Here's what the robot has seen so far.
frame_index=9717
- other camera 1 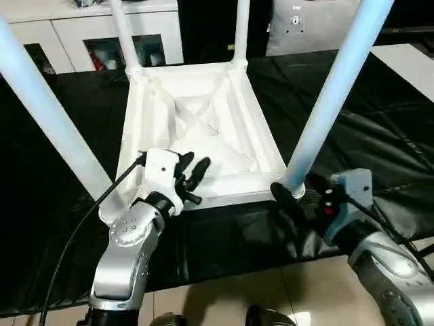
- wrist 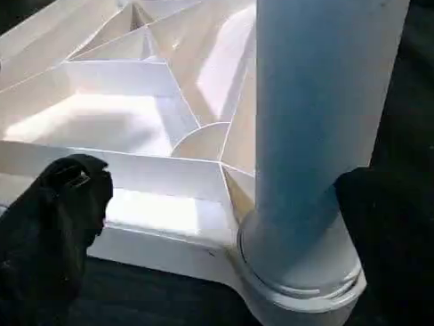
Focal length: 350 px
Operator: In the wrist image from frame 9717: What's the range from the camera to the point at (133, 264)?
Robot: 0.195 meters from the camera.
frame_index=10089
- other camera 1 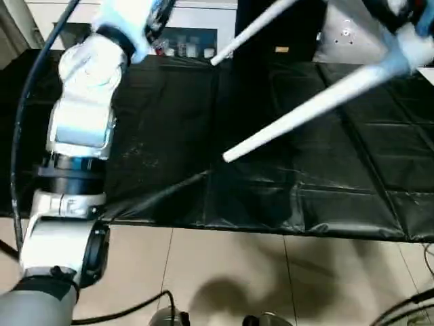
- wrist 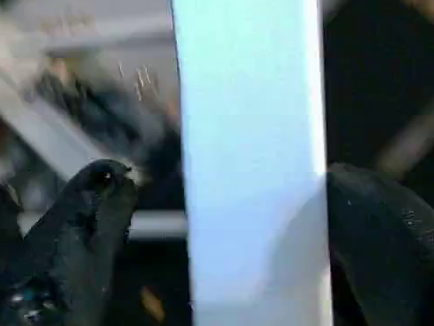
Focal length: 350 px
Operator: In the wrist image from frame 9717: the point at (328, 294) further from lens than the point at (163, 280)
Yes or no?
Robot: no
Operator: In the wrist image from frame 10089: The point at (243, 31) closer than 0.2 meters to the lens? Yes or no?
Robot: yes
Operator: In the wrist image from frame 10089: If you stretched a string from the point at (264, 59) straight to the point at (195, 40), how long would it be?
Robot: Roughly 0.018 meters in a straight line.
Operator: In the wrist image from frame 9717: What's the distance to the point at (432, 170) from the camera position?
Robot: It's about 0.229 meters away.
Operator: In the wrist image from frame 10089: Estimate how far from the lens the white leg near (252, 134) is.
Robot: Roughly 0.093 meters from the viewpoint.
